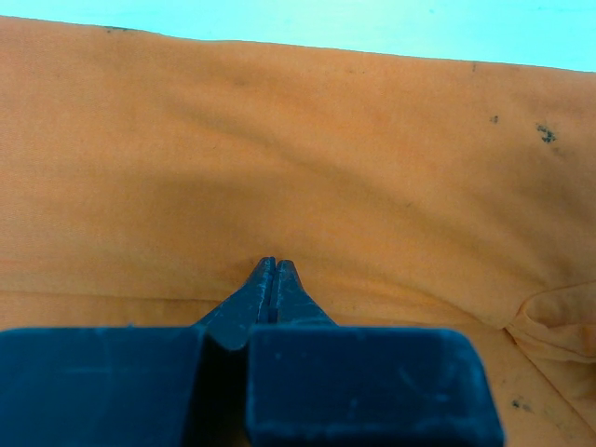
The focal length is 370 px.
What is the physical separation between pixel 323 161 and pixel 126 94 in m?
0.088

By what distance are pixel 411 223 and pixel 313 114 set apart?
0.208 ft

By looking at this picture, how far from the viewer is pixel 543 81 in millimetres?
165

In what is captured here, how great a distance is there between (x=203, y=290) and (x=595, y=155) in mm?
189

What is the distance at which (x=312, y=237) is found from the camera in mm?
156

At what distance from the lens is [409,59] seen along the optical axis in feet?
0.524

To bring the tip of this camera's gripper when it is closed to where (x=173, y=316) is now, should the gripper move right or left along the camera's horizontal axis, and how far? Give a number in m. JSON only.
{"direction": "left", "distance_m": 0.046}

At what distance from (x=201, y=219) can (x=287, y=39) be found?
3.39 inches

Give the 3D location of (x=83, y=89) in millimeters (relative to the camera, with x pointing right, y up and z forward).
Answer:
(-87, 58, 152)

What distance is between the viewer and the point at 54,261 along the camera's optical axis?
0.146 m

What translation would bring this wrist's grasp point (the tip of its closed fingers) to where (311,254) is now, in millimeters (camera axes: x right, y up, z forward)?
(14, 5, 7)

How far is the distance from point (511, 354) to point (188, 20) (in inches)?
8.28

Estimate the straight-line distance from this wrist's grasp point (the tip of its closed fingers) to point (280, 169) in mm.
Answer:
42

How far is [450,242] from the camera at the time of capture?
161 mm

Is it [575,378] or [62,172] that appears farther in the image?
[575,378]

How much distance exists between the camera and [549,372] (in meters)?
0.170

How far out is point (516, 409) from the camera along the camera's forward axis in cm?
17.5

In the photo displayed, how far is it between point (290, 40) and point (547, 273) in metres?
0.155

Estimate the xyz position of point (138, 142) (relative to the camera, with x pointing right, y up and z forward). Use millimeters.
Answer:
(-63, 35, 151)

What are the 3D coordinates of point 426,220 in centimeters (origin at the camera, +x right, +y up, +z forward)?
(5.9, 0.3, 15.9)

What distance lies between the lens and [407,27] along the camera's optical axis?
0.161m

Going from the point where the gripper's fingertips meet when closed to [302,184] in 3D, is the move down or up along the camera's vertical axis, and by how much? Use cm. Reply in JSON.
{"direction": "up", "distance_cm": 3.5}

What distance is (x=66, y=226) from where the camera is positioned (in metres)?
0.145
